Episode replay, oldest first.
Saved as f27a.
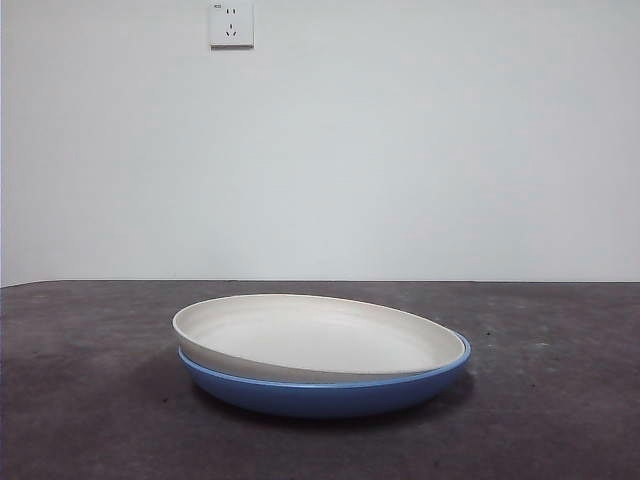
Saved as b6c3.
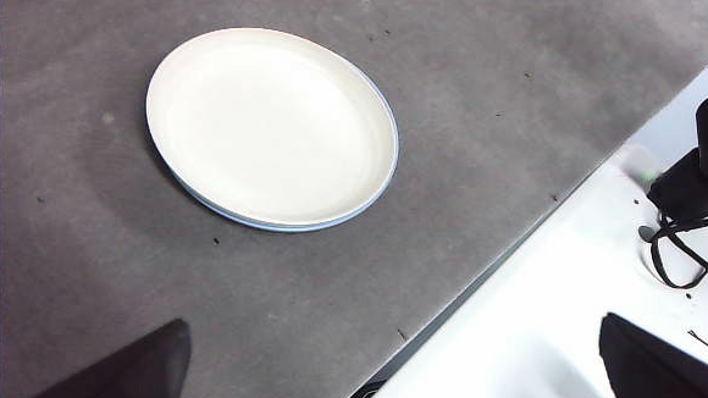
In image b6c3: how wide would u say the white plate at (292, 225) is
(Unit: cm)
About 21.4 cm.
